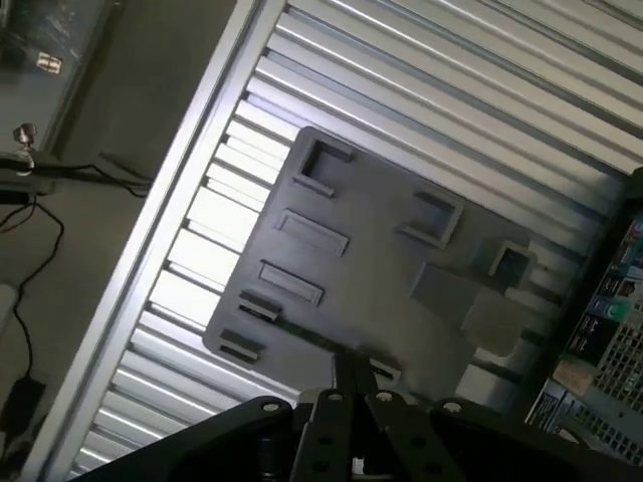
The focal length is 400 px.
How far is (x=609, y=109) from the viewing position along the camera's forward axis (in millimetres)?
336

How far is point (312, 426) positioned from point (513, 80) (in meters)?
0.348

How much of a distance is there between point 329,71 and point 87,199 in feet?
3.745

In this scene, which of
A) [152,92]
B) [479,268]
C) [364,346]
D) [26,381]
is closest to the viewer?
[479,268]

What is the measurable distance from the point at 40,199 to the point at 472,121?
1335mm

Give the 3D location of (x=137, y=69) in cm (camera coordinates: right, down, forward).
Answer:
(-53.7, -51.4, 114.5)

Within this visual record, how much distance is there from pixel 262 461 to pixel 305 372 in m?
0.246

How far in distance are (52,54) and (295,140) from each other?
1054 mm

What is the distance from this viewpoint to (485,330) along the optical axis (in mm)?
200

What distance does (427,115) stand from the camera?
336 mm

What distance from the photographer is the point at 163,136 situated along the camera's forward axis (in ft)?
3.789

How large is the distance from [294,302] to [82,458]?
238mm

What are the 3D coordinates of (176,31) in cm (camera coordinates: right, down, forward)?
(-42.1, -62.3, 114.0)

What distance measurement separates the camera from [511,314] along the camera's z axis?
0.198 metres

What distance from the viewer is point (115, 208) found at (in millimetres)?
1213

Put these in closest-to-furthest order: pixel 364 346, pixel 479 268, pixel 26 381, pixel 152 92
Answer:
pixel 479 268
pixel 364 346
pixel 152 92
pixel 26 381

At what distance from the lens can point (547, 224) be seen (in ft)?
1.118

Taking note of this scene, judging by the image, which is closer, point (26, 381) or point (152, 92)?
point (152, 92)

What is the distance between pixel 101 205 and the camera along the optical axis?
121.4 centimetres

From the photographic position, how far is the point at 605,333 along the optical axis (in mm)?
297

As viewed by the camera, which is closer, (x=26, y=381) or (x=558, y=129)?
(x=558, y=129)

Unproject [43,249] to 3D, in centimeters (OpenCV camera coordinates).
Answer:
(-86.9, 1.2, 122.7)

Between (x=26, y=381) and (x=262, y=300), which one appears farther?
(x=26, y=381)
